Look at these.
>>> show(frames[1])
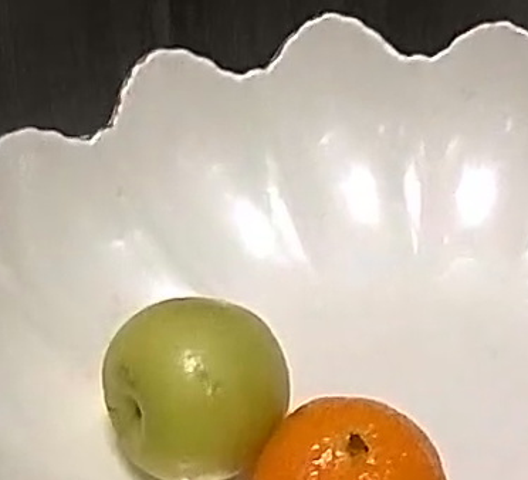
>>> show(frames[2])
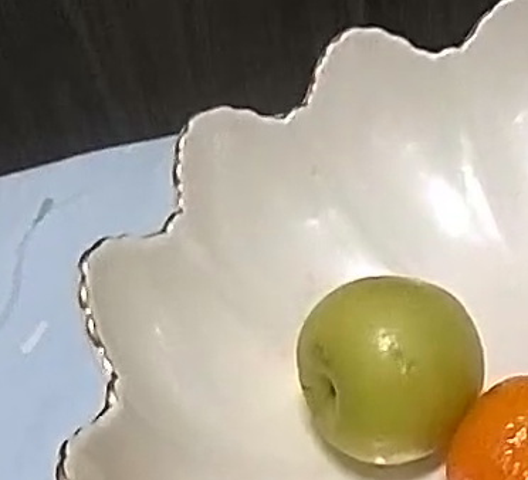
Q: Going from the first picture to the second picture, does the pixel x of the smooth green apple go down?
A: No.
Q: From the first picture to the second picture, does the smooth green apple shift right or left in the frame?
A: Right.
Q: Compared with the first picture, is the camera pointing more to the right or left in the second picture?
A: Left.
